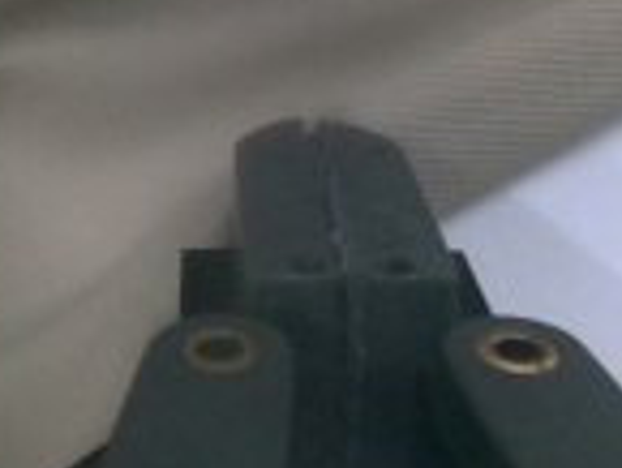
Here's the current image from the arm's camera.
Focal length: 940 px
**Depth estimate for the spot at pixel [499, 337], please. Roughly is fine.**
7cm

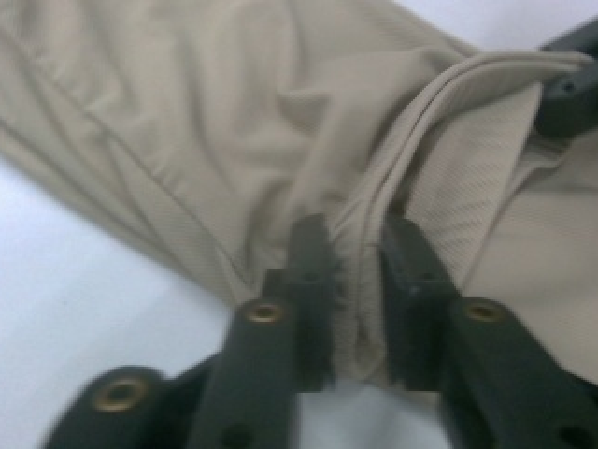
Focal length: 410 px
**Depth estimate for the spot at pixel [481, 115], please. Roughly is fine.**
12cm

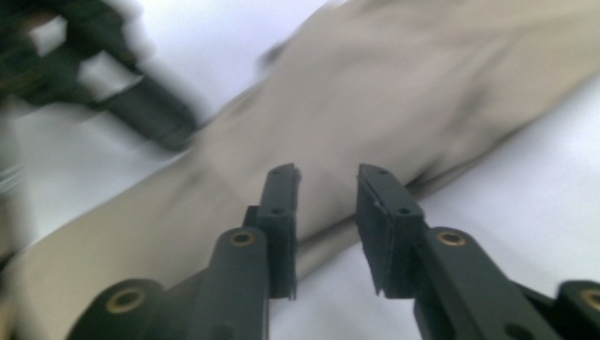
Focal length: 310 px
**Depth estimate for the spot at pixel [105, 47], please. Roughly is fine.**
18cm

